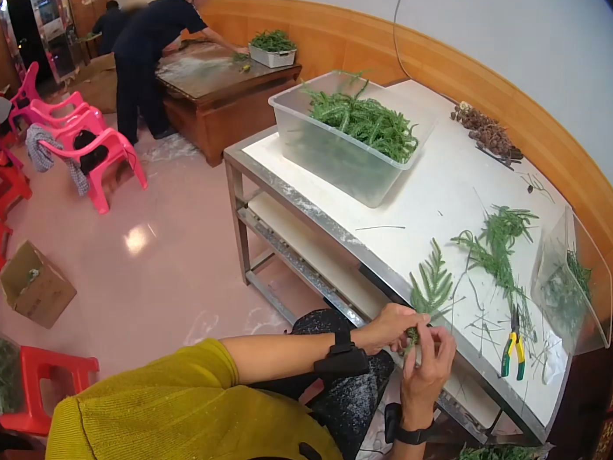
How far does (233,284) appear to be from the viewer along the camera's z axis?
1.218m

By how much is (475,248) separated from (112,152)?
5.400 feet

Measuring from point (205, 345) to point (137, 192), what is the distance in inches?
60.25

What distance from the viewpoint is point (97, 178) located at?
116.0cm

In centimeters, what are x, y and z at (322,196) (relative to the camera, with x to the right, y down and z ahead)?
(3.3, -6.6, 53.2)

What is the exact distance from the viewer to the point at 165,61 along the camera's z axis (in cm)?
162.0

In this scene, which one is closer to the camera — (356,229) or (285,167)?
(356,229)

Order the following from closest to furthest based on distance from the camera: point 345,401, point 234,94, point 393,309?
point 393,309 < point 345,401 < point 234,94

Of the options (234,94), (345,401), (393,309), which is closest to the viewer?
(393,309)

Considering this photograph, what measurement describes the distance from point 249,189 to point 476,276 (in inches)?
24.64

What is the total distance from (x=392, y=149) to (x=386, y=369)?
17.53 inches

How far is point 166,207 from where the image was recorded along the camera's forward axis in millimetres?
1433

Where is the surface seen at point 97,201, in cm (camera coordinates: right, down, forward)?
(-124.4, -18.7, 124.3)

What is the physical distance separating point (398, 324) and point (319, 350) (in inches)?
4.84

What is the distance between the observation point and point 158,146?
1729 millimetres

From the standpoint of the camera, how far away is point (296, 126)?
50.9 cm

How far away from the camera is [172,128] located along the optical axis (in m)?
1.793

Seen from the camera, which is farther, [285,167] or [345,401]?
[285,167]

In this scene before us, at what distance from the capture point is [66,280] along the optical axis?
935mm

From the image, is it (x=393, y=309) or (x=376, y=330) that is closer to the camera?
(x=376, y=330)

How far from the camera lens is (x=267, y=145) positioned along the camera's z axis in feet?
2.011

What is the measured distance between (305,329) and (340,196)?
0.919ft

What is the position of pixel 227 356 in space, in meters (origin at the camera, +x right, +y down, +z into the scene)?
(-0.100, 0.169, 0.315)
